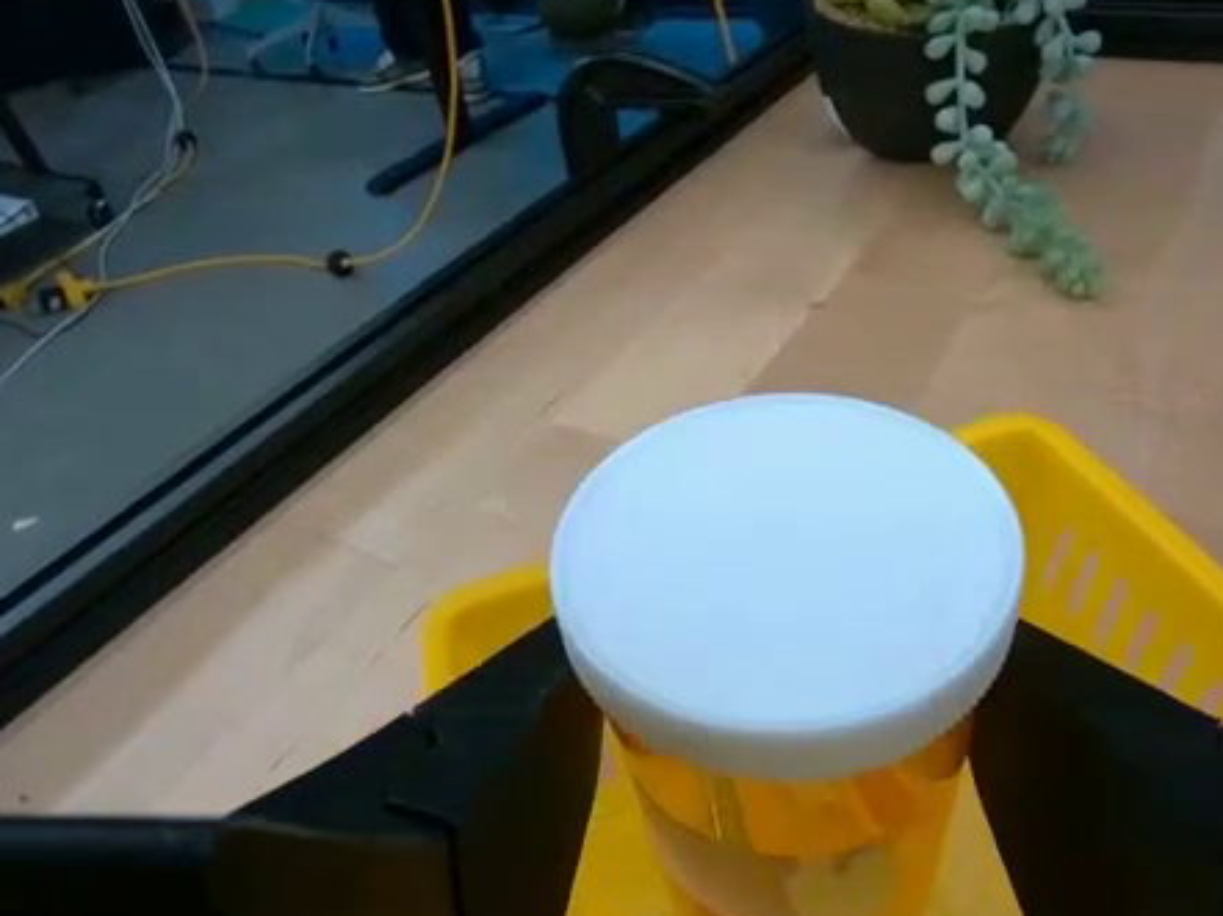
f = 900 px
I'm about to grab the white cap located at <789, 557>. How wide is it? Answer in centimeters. 4.2 centimeters
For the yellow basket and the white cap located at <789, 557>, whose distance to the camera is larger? the yellow basket
